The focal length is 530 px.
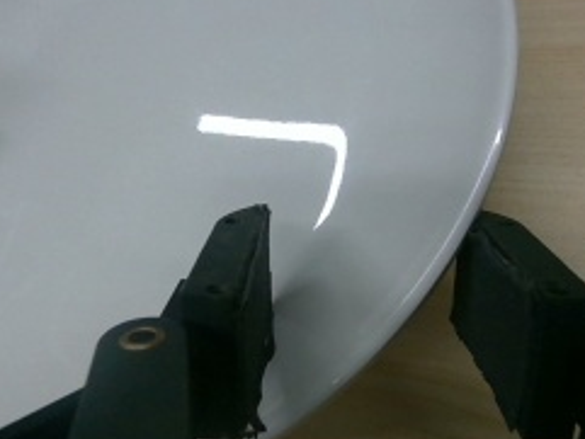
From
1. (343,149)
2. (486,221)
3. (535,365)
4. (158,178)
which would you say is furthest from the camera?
(158,178)

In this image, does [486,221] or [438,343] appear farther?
[438,343]

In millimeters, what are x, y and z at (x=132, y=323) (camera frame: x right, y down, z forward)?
(-21, 14, 72)

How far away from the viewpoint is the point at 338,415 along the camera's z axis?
0.14m

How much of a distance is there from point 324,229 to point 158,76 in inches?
3.55

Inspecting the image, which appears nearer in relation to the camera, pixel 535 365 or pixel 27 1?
pixel 535 365

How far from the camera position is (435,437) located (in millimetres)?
125

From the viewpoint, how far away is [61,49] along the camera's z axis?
0.18 m

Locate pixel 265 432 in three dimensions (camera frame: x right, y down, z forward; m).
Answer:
(-0.004, 0.033, 0.082)

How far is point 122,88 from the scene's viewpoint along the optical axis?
0.17 m

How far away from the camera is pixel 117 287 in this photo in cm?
13.3

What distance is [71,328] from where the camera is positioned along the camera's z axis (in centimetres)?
13.1

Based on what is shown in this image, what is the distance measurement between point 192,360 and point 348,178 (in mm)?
57

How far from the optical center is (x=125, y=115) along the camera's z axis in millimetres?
168

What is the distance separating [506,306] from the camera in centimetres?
7.5

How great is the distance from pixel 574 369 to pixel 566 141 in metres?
0.10

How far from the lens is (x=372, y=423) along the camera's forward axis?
0.13 meters

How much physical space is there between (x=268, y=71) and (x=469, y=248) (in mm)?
86

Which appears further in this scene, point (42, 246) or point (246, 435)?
point (42, 246)

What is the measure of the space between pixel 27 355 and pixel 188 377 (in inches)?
3.37

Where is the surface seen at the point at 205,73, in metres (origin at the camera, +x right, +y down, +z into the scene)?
(-0.027, -0.045, 0.163)

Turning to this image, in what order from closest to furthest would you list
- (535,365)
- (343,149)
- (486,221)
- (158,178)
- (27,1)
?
(535,365)
(486,221)
(343,149)
(158,178)
(27,1)
